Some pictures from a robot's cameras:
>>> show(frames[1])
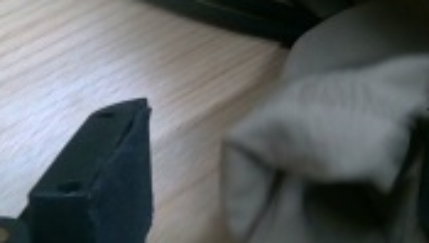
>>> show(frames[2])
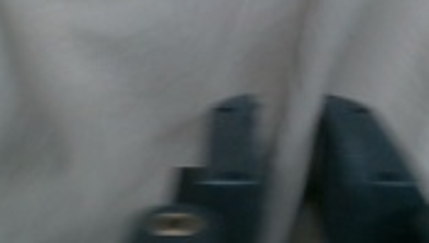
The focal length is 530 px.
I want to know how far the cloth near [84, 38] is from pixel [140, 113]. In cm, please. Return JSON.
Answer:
{"answer_cm": 2}
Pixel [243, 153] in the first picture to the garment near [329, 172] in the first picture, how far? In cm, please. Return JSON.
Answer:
{"answer_cm": 2}
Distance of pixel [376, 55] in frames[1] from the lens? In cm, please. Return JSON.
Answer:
{"answer_cm": 13}
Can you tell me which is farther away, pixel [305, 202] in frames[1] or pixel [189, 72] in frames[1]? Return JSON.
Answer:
{"answer": "pixel [189, 72] in frames[1]"}
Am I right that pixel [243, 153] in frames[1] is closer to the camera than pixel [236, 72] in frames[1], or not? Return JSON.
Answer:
{"answer": true}
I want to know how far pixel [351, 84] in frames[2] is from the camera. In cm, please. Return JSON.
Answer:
{"answer_cm": 12}
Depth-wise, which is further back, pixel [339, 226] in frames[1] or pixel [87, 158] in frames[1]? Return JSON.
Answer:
{"answer": "pixel [339, 226] in frames[1]"}
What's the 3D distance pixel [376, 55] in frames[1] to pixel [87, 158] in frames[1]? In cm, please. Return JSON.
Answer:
{"answer_cm": 8}
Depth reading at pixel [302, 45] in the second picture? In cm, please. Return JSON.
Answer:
{"answer_cm": 12}
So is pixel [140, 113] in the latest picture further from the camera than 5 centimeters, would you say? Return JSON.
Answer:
{"answer": true}
